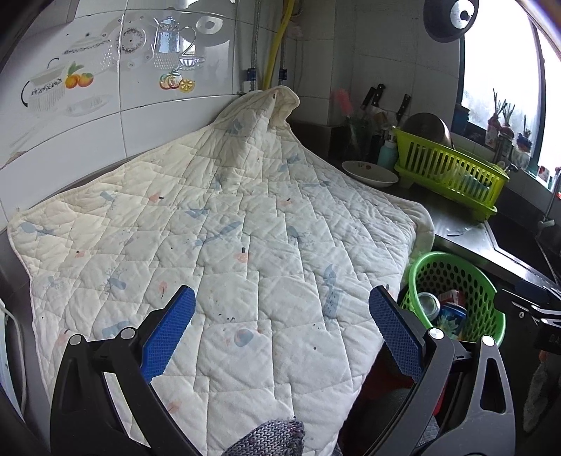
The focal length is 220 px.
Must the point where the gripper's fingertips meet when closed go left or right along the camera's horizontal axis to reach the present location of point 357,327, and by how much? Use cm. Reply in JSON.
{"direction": "right", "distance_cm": 8.7}

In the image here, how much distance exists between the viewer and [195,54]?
373 millimetres

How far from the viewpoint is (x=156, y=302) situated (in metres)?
0.227

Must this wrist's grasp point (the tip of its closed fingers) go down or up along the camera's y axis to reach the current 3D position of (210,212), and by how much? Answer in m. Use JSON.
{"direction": "up", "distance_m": 0.063}

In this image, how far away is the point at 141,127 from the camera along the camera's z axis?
36.3cm

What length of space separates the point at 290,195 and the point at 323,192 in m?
0.082

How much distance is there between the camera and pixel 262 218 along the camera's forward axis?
398 mm

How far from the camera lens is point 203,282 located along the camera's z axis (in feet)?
0.868

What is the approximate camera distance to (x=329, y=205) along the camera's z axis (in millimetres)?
452

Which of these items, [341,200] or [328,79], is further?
[328,79]

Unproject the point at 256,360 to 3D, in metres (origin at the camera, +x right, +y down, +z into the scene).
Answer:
(-0.026, 0.134, 0.186)

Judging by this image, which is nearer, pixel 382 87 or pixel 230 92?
pixel 230 92

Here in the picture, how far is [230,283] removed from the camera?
0.267 m

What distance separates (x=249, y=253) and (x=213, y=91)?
45.1 cm

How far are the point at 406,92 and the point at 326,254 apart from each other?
83.3cm

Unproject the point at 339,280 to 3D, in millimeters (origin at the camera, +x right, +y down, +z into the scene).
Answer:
(78, 73, 283)

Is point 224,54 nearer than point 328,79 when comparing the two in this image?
Yes

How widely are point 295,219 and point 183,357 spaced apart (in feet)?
0.970

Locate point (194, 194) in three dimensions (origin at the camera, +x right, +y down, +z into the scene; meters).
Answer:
(-0.194, -0.072, 0.446)

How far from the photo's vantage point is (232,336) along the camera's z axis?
0.677 ft

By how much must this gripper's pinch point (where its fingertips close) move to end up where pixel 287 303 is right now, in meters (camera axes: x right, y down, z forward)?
(0.007, 0.057, 0.119)

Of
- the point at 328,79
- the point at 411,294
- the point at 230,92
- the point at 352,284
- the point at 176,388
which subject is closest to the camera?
the point at 176,388

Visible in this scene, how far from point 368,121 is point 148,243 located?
812mm

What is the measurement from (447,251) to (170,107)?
0.733 metres

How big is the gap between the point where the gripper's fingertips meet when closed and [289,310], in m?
0.127

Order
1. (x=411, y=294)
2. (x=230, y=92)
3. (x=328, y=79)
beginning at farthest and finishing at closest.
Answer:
1. (x=328, y=79)
2. (x=230, y=92)
3. (x=411, y=294)

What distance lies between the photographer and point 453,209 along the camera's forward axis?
20.60 inches
